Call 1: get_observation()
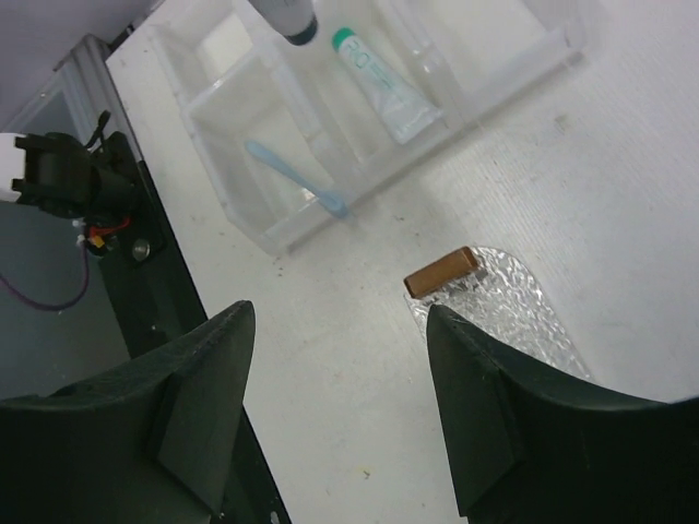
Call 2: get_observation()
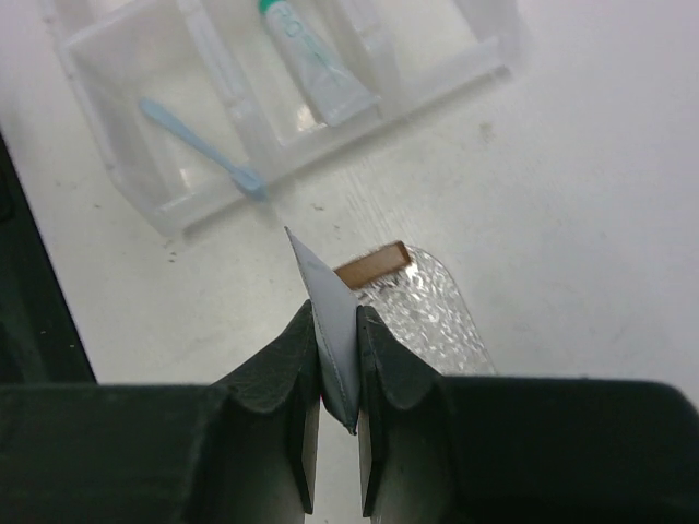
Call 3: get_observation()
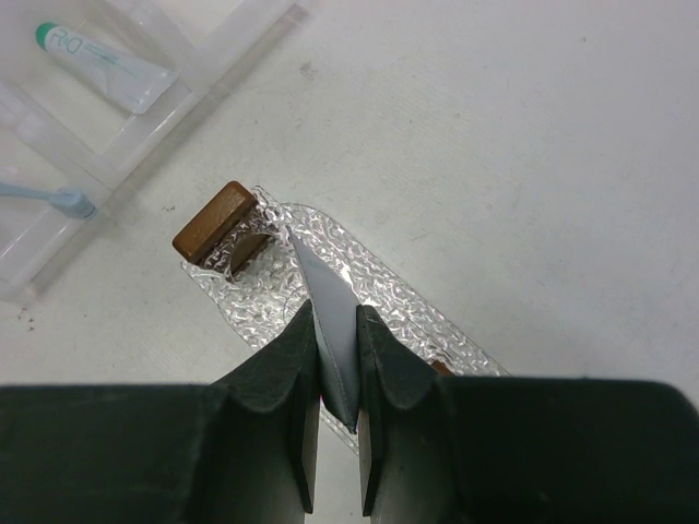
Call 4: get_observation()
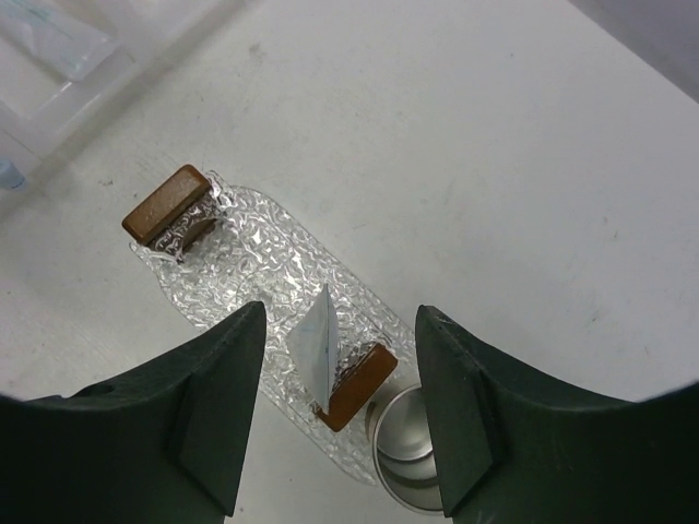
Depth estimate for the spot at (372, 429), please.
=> 28.0 centimetres
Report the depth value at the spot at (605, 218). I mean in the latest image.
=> 39.2 centimetres
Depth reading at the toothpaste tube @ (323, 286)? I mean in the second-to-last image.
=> 12.6 centimetres
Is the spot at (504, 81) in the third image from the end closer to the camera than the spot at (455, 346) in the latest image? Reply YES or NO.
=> NO
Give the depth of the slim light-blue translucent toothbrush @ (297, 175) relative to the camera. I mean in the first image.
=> 49.2 centimetres
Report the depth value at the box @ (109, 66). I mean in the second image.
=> 39.7 centimetres
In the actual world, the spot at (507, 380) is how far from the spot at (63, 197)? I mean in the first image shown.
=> 53.5 centimetres
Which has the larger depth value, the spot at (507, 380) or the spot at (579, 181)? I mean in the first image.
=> the spot at (579, 181)
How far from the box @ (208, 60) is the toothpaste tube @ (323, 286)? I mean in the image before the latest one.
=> 30.8 centimetres
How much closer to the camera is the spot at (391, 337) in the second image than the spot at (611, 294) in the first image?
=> 25.6 centimetres
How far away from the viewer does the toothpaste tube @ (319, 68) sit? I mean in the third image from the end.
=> 38.0 centimetres
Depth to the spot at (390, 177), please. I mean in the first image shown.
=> 45.4 centimetres
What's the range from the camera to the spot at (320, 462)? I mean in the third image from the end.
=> 38.2 centimetres
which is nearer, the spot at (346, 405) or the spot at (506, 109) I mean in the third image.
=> the spot at (346, 405)
